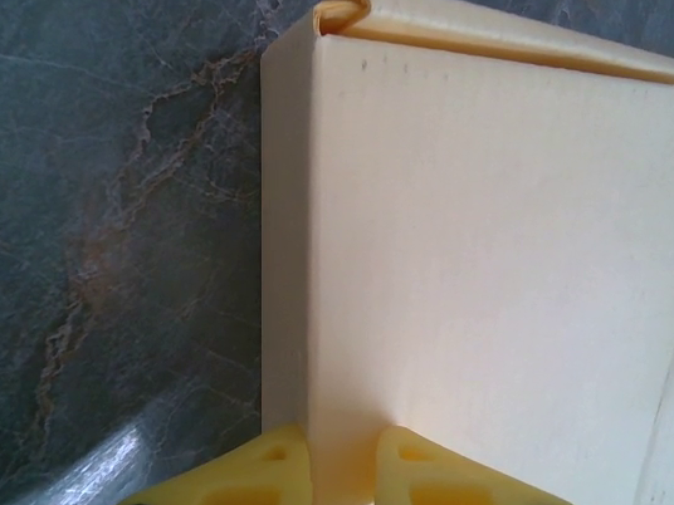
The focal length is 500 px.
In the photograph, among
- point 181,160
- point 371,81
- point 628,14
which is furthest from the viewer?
point 628,14

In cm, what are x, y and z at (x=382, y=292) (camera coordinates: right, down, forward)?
(0.8, 0.7, 8.4)

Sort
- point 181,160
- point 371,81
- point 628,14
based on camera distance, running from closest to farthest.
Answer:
point 371,81 < point 181,160 < point 628,14

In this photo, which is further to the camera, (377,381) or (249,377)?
(249,377)

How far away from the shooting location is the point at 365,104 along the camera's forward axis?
76 mm

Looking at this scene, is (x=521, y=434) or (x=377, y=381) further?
(x=521, y=434)

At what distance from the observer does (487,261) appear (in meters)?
0.093

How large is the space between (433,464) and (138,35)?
0.290ft

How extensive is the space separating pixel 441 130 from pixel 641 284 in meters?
0.072

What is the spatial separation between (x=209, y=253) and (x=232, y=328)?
19 mm

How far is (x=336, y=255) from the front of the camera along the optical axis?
79mm

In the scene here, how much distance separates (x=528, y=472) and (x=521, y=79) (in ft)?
0.286

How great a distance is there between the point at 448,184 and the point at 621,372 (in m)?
0.078

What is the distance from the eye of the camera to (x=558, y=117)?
9.4 centimetres

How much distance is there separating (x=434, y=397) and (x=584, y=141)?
58mm

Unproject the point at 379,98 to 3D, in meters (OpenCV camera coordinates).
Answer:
(0.007, -0.024, 0.077)

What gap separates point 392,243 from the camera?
8.3 centimetres

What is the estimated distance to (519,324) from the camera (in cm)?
10.1

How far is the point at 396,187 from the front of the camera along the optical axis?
0.267 feet

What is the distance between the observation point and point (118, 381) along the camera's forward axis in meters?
0.094

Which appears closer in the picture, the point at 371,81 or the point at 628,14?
the point at 371,81

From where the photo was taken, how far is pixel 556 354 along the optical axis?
0.109 meters

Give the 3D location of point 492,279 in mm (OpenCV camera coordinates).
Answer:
(30, 5, 95)
